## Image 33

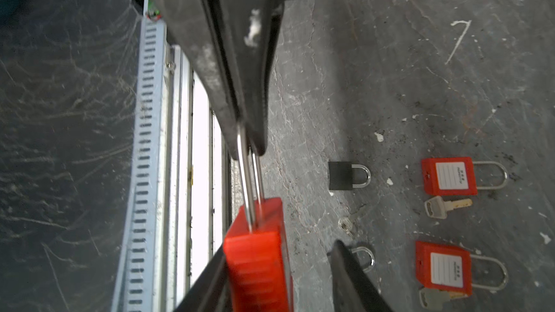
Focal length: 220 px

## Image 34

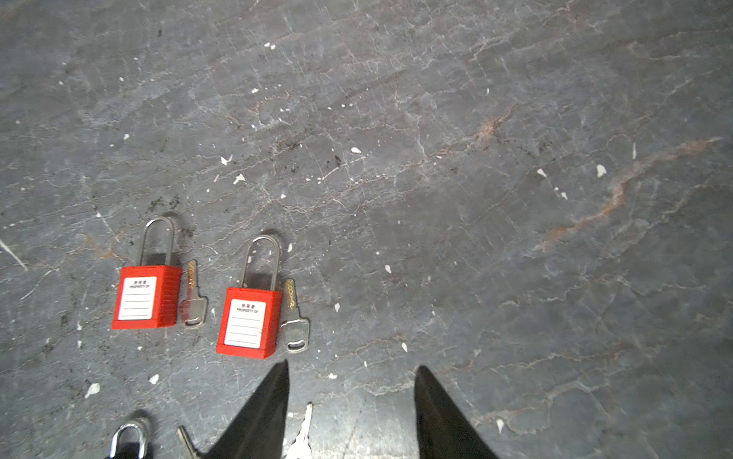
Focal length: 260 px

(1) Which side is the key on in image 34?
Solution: left
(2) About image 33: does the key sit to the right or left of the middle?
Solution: right
